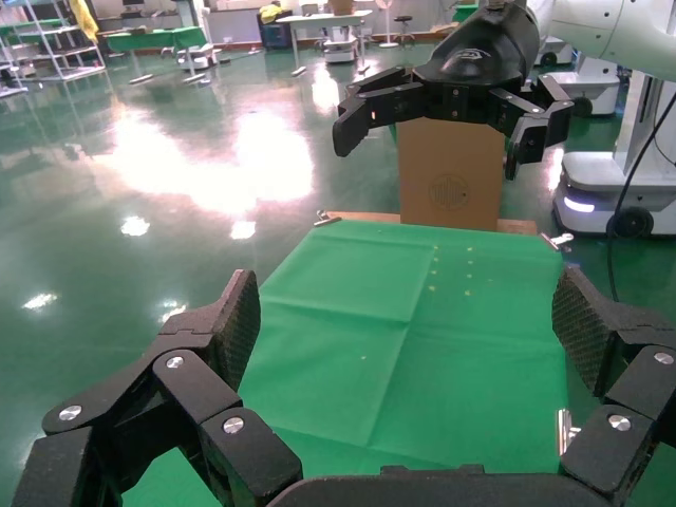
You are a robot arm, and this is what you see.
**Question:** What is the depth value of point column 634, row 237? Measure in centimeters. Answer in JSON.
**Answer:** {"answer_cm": 225.7}

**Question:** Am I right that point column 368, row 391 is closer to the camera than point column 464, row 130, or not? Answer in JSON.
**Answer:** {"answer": true}

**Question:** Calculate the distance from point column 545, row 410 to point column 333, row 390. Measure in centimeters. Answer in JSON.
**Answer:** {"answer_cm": 32.1}

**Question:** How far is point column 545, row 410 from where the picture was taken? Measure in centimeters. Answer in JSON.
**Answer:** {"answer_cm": 64.3}

